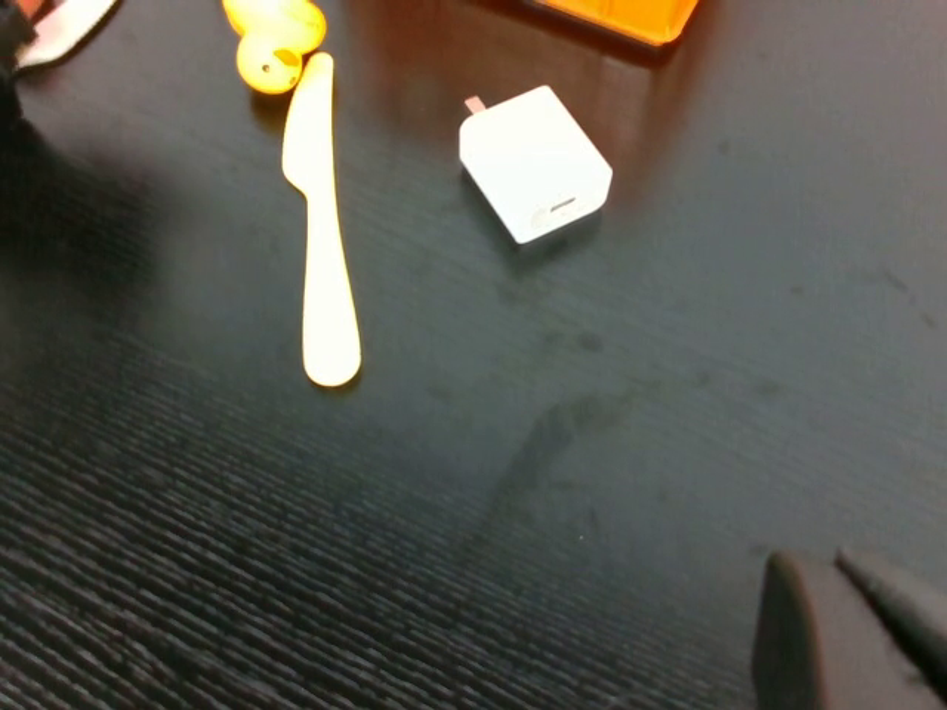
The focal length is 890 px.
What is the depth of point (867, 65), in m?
0.438
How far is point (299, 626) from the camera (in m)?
0.318
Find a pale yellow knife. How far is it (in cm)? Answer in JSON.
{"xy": [330, 324], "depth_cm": 36.7}
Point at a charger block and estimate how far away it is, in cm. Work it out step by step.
Pixel: (530, 159)
Edges: (494, 105), (574, 221)
Span in the image = sqrt((574 - 494)^2 + (221 - 105)^2) = 141 px
Actual span: about 6.0 cm
Depth = focal length * actual span / span in the image = 890 * 6.0 / 141 = 37.9 cm
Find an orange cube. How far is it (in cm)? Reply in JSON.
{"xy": [656, 22], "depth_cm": 43.0}
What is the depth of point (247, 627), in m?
0.318
